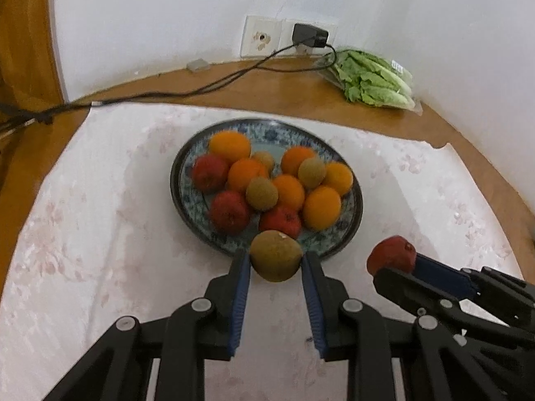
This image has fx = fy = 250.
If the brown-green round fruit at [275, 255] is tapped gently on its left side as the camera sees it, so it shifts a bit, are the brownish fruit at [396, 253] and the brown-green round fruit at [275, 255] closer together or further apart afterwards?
closer together

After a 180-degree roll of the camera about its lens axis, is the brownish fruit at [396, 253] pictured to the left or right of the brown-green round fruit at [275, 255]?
left

